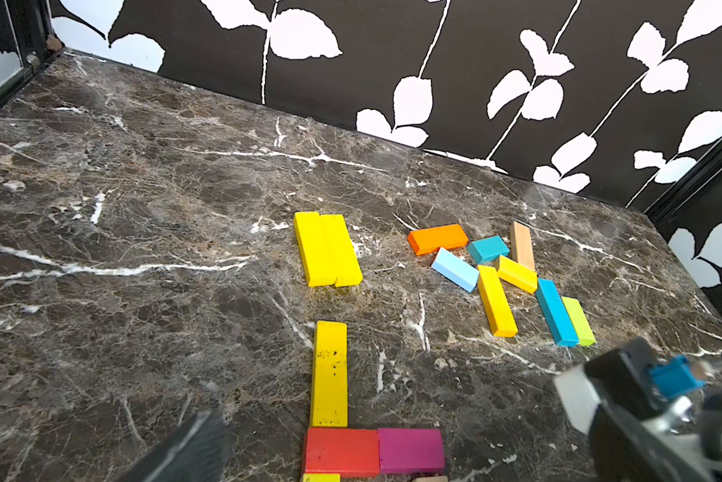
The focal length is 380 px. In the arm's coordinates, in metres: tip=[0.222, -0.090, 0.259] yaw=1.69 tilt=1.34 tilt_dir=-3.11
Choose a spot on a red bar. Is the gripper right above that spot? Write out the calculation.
Red bar: at (342, 450)
Going straight down, the gripper lands: below the image
Gap right in the image ≈ 0.043 m
Gap up in the image ≈ 0.072 m
Image right, in the arm's axes = (cos(yaw), sin(yaw)) = (cos(1.69), sin(1.69)) = (-0.119, 0.993)
Image up, in the arm's axes = (-sin(yaw), cos(yaw)) = (-0.993, -0.119)
Move = gap right × image right + gap up × image up = 0.043 × (-0.119, 0.993) + 0.072 × (-0.993, -0.119) = (-0.077, 0.034) m
Target = tip + move = (0.222, -0.090) + (-0.077, 0.034) = (0.145, -0.056) m
Distance to move = √((-0.077)² + 0.034²) = 0.084 m
Lined up (within 0.02 m)? 0.084 ≥ 0.02, so no
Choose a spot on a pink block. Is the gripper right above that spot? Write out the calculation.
Pink block: at (409, 447)
Going straight down, the gripper lands: below the image
Gap right in the image ≈ 0.101 m
Gap up in the image ≈ 0.082 m
Image right, in the arm's axes = (cos(yaw), sin(yaw)) = (cos(1.69), sin(1.69)) = (-0.119, 0.993)
Image up, in the arm's axes = (-sin(yaw), cos(yaw)) = (-0.993, -0.119)
Move = gap right × image right + gap up × image up = 0.101 × (-0.119, 0.993) + 0.082 × (-0.993, -0.119) = (-0.093, 0.091) m
Target = tip + move = (0.222, -0.090) + (-0.093, 0.091) = (0.129, 0.001) m
Distance to move = √((-0.093)² + 0.091²) = 0.130 m
Lined up (within 0.02 m)? 0.130 ≥ 0.02, so no
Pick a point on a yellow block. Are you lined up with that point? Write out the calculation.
Yellow block: at (330, 335)
Going straight down, the gripper lands: below the image
Gap right in the image ≈ 0.020 m
Gap up in the image ≈ 0.163 m
Image right, in the arm's axes = (cos(yaw), sin(yaw)) = (cos(1.69), sin(1.69)) = (-0.119, 0.993)
Image up, in the arm's axes = (-sin(yaw), cos(yaw)) = (-0.993, -0.119)
Move = gap right × image right + gap up × image up = 0.020 × (-0.119, 0.993) + 0.163 × (-0.993, -0.119) = (-0.164, 0.000) m
Target = tip + move = (0.222, -0.090) + (-0.164, 0.000) = (0.058, -0.090) m
Distance to move = √((-0.164)² + 0.000²) = 0.164 m
Lined up (within 0.02 m)? 0.164 ≥ 0.02, so no
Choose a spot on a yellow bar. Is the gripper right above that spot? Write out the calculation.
Yellow bar: at (499, 313)
Going straight down, the gripper lands: below the image
Gap right in the image ≈ 0.224 m
Gap up in the image ≈ 0.238 m
Image right, in the arm's axes = (cos(yaw), sin(yaw)) = (cos(1.69), sin(1.69)) = (-0.119, 0.993)
Image up, in the arm's axes = (-sin(yaw), cos(yaw)) = (-0.993, -0.119)
Move = gap right × image right + gap up × image up = 0.224 × (-0.119, 0.993) + 0.238 × (-0.993, -0.119) = (-0.263, 0.194) m
Target = tip + move = (0.222, -0.090) + (-0.263, 0.194) = (-0.041, 0.104) m
Distance to move = √((-0.263)² + 0.194²) = 0.327 m
Lined up (within 0.02 m)? 0.327 ≥ 0.02, so no
